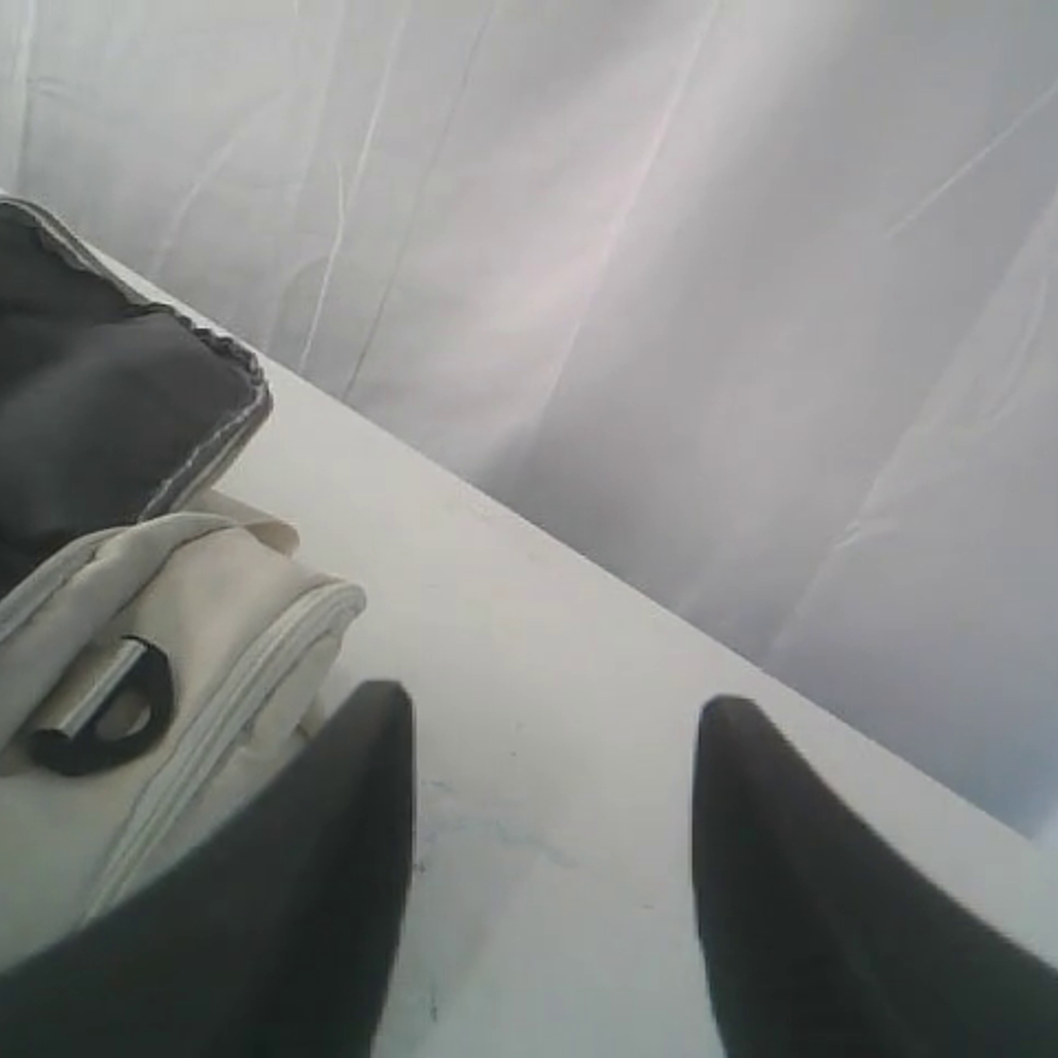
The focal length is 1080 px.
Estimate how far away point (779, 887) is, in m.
0.085
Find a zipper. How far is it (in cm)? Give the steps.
Location: (305, 622)
Opposite edges: (97, 879), (338, 584)
Span in the image = √((338 - 97)² + (879 - 584)²) = 381 px
True span ≈ 12.9 cm
Distance = focal length × true span / span in the image = 1080 × 12.9 / 381 = 36.6 cm
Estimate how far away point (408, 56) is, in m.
0.777
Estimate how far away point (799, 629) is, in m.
0.829
